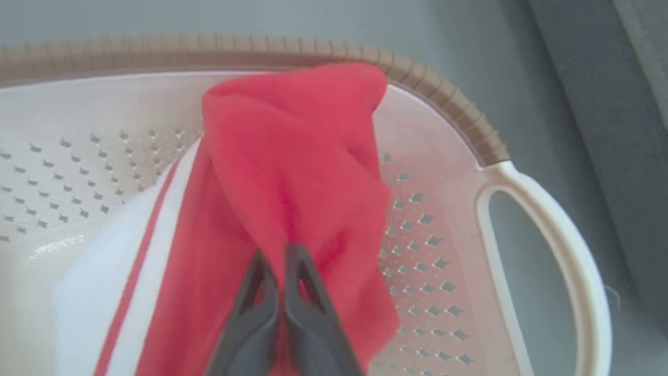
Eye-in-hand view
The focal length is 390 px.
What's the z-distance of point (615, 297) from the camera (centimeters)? About 36.6 cm.
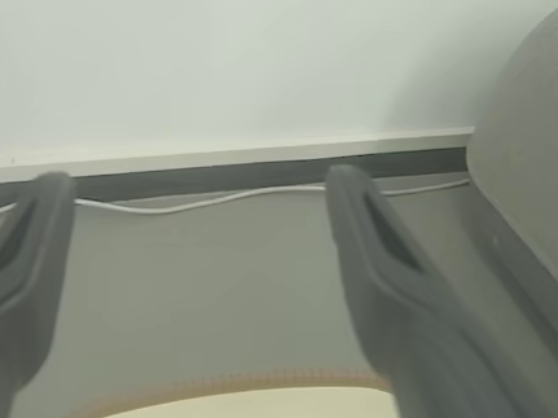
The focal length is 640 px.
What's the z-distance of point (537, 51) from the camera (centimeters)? About 62.9 cm.
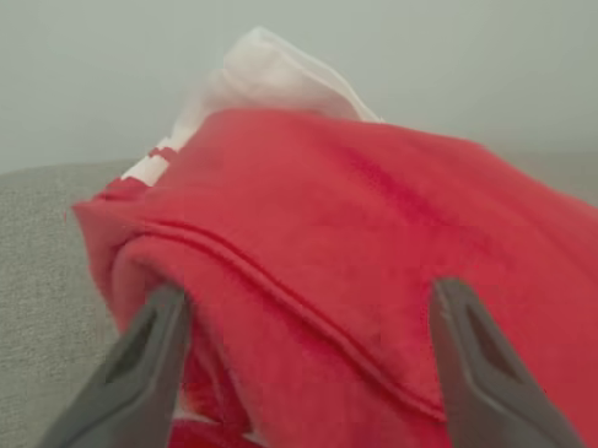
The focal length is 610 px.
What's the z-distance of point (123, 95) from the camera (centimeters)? About 47.6 cm.
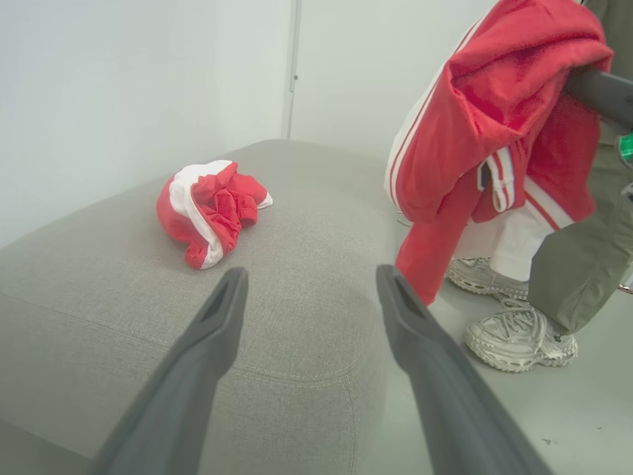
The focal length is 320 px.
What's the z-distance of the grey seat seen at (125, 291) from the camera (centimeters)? About 35.9 cm.
